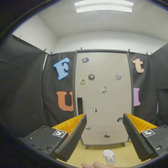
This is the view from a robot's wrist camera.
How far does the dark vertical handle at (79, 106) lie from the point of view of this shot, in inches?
17
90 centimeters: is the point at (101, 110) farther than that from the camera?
no
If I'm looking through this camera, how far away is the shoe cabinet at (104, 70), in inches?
18
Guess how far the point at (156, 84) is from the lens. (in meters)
0.79
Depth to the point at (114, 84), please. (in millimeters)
437
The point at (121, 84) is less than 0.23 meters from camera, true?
no
